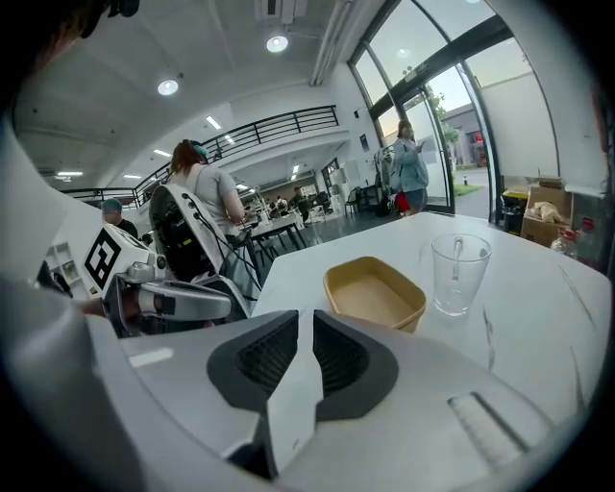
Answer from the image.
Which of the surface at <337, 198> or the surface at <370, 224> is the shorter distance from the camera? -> surface at <370, 224>
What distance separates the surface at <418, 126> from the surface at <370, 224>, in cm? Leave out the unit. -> 232
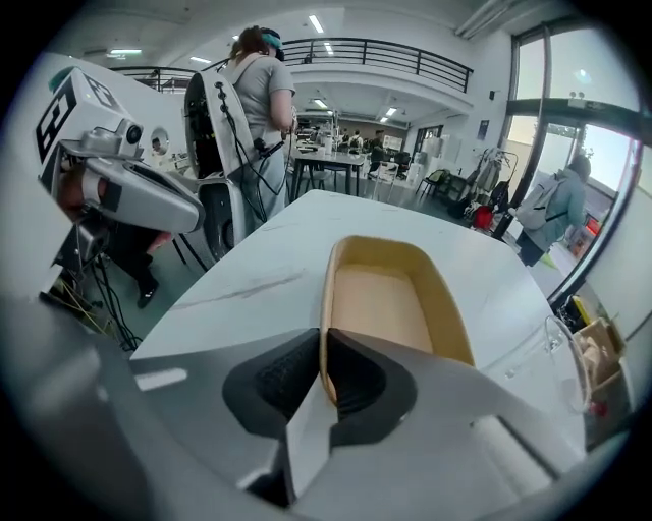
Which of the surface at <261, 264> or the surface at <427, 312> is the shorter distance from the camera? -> surface at <427, 312>
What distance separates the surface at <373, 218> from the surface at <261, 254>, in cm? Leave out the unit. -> 26
